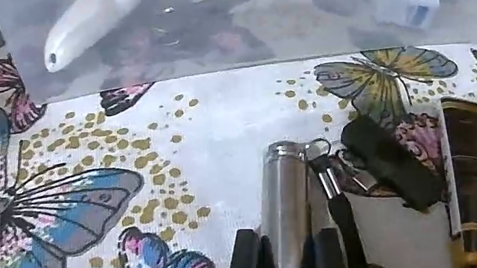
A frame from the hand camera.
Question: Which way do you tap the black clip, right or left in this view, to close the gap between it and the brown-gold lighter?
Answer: right

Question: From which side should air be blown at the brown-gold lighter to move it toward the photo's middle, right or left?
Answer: right

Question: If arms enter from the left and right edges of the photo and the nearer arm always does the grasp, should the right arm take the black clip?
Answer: yes

